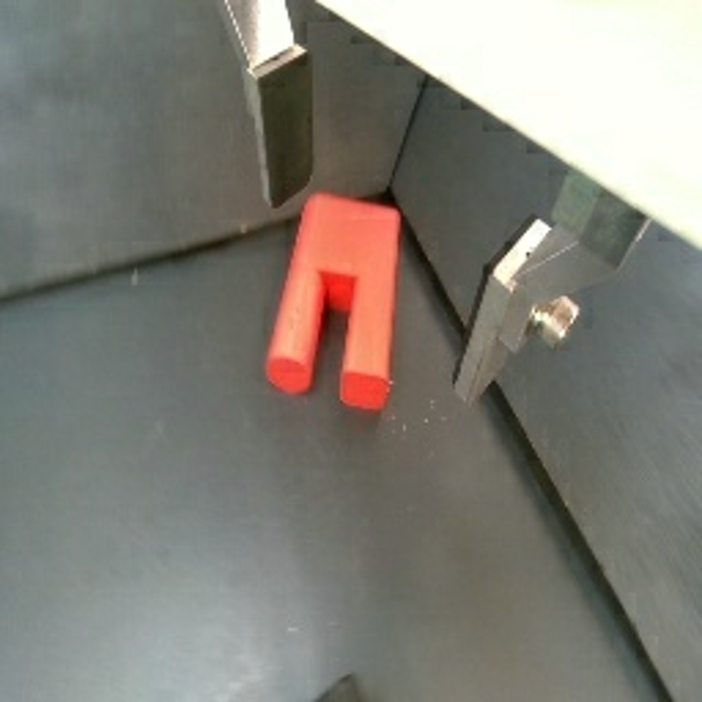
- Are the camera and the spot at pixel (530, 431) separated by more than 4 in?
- Yes.
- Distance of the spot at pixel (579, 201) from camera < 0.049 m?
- No.
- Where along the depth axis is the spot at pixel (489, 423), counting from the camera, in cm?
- 23.4 cm.
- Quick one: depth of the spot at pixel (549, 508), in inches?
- 8.4 in.
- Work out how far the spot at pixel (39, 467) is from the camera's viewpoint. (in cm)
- 20.4 cm.
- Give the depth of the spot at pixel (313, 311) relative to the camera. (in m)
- 0.234 m.
